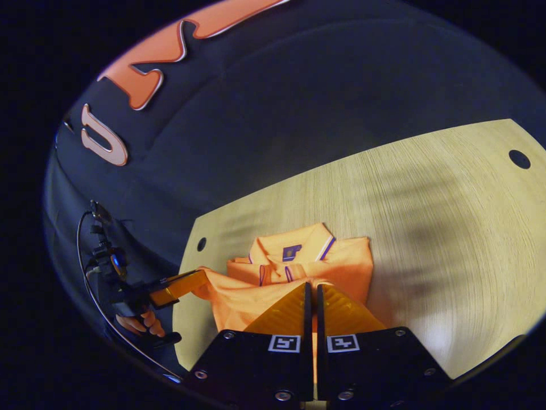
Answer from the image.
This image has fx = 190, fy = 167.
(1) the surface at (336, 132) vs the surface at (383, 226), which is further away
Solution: Farther: the surface at (336, 132)
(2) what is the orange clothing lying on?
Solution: a light wooden table
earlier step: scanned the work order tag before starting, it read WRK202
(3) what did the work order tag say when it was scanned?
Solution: the work order tag said WRK202.
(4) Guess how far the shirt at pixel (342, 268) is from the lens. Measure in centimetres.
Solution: 20.9 cm or so.
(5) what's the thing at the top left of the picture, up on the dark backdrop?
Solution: it's some big orange-red lettering.
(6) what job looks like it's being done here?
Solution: it looks like a shirt is being folded or straightened out with grippers.
